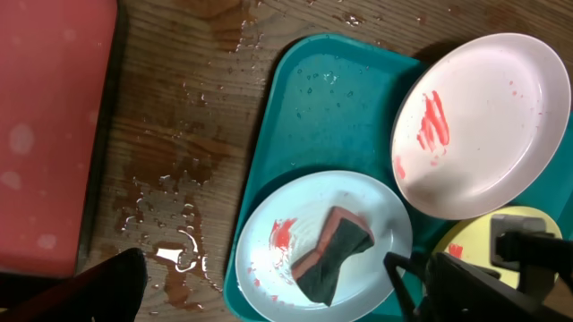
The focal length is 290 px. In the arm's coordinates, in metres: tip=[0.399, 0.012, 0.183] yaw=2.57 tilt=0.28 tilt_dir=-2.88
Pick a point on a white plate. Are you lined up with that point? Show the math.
White plate: at (498, 80)
Spot straight below the gripper: (248, 147)
Error right in the picture ~ 0.241 m
Error up in the picture ~ 0.066 m
Picture right, in the arm's axes = (cos(yaw), sin(yaw)) = (cos(2.57), sin(2.57)) = (-0.841, 0.541)
Picture up, in the arm's axes = (-sin(yaw), cos(yaw)) = (-0.541, -0.841)
Move = error right * picture right + error up * picture up = 0.241 * (-0.841, 0.541) + 0.066 * (-0.541, -0.841) = (-0.238, 0.075) m
New position = tip + move = (0.399, 0.012) + (-0.238, 0.075) = (0.161, 0.087) m
Distance to move = sqrt((-0.238)**2 + 0.075**2) = 0.250 m
Lined up (within 0.02 m)? 0.250 >= 0.02, so no
